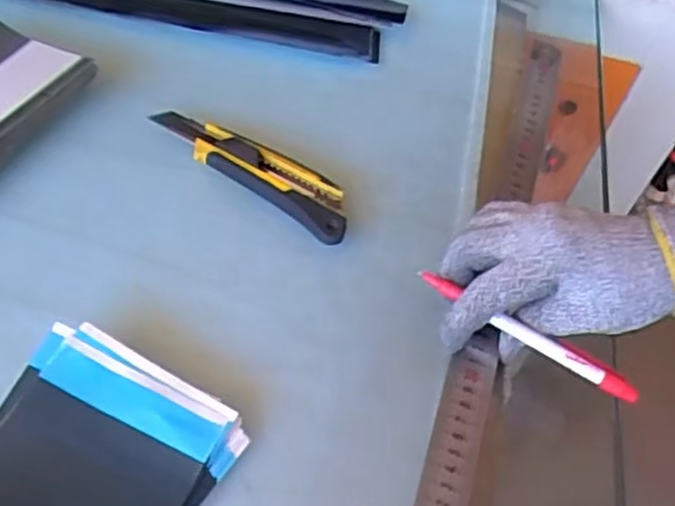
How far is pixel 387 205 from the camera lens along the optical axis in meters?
0.54

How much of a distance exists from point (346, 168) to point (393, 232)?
6.5cm

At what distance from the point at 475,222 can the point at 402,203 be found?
89 millimetres

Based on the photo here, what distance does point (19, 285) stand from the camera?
45.6 centimetres

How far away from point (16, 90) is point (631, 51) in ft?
2.05

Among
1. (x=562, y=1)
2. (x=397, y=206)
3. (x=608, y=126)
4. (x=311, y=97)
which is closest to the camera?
(x=397, y=206)

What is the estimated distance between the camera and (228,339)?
45.4 cm

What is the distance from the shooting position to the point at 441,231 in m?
0.53

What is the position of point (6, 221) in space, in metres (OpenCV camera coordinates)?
(-0.218, -0.021, 0.482)

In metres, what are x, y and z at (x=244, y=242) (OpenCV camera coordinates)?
(-0.062, -0.007, 0.497)

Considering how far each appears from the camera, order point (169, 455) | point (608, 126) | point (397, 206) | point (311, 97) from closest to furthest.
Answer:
point (169, 455)
point (397, 206)
point (311, 97)
point (608, 126)

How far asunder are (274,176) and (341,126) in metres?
0.09

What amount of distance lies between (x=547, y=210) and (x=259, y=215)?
0.19 m

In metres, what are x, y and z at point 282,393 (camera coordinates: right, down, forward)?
(-0.033, 0.083, 0.438)

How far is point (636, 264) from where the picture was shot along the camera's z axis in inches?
16.22

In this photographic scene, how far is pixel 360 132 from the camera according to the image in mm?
578

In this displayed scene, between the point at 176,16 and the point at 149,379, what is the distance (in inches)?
14.20

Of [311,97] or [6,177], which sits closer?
[6,177]

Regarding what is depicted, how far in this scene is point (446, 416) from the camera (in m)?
0.42

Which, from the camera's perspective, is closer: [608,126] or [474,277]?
[474,277]

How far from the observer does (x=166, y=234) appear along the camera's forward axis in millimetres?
499

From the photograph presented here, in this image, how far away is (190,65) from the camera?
2.003ft
